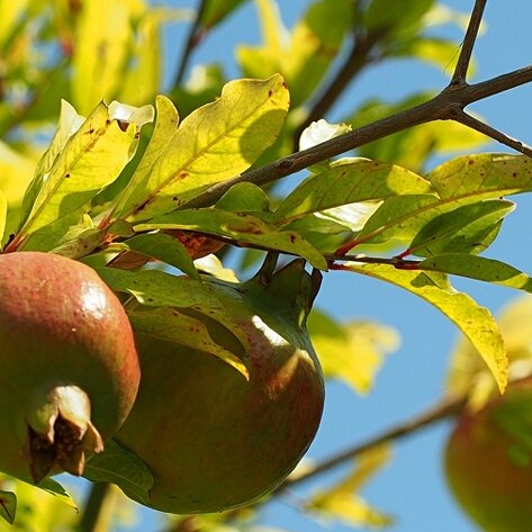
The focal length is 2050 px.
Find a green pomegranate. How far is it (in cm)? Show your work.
Position in the image: (230, 408)
Opposite edges: (164, 511), (308, 273)
Span in the image = √((308 − 164)² + (511 − 273)²) = 278 px
Actual span ≈ 8.1 cm
Distance from the camera = focal length × actual span / span in the image = 2050 × 8.1 / 278 = 59.7 cm
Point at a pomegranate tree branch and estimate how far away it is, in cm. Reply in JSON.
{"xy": [494, 86], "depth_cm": 57.9}
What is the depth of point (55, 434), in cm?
53.1
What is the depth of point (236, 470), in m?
0.60
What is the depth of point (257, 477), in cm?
60.1
